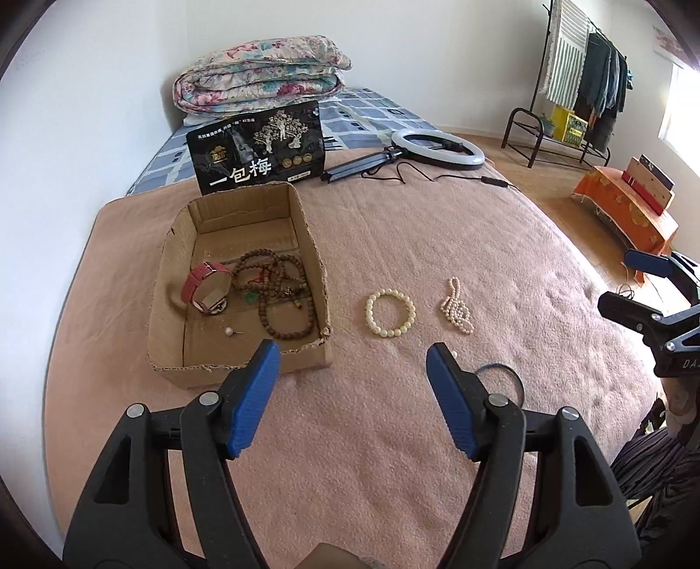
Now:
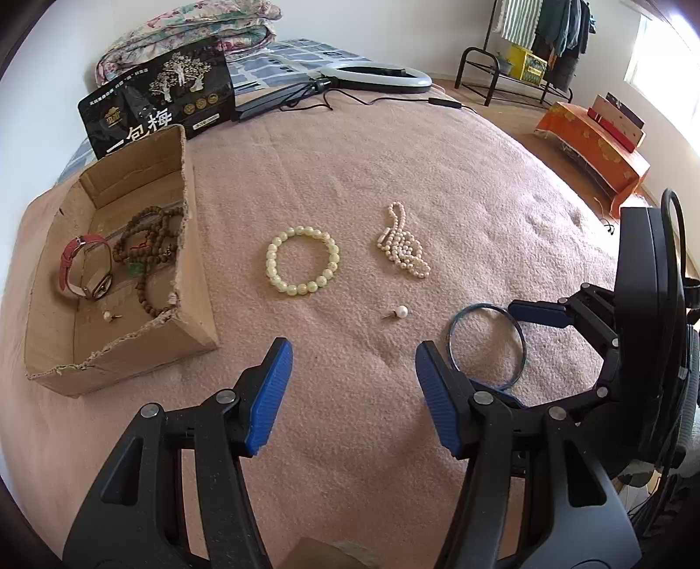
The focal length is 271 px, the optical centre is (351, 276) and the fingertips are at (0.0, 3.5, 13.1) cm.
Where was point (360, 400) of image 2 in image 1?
[423, 407]
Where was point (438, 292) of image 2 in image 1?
[476, 344]
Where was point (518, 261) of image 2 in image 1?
[534, 326]
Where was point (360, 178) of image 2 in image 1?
[430, 254]
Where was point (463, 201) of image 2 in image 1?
[501, 278]
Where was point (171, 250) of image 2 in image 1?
[291, 290]
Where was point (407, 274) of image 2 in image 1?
[458, 330]
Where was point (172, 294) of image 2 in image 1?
[328, 329]
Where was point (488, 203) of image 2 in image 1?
[519, 280]
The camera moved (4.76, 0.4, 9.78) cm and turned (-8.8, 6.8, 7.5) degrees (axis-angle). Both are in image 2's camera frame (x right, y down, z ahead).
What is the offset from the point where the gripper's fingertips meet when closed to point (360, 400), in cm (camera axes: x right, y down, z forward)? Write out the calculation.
Match in image 1: (423, 407)
Lens distortion: too large to triangulate
Depth by eye ≈ 15.3 cm
Right of the camera ≈ 0.6 cm
Down from the camera ≈ 7.6 cm
Offset = (right, down, depth) − fingertips = (0.6, 7.6, 15.3) − (0.0, 3.5, 13.1) = (0.6, 4.1, 2.2) cm
Between the fingers? no
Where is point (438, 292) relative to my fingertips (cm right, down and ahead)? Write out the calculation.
Match in image 1: (476, 344)
Lens distortion: too large to triangulate
Depth by eye ≈ 19.9 cm
Right of the camera ≈ 6.6 cm
Down from the camera ≈ 1.2 cm
Offset = (right, down, depth) − fingertips = (6.6, 1.2, 19.9) − (0.0, 3.5, 13.1) = (6.6, -2.3, 6.8) cm
Between the fingers? no
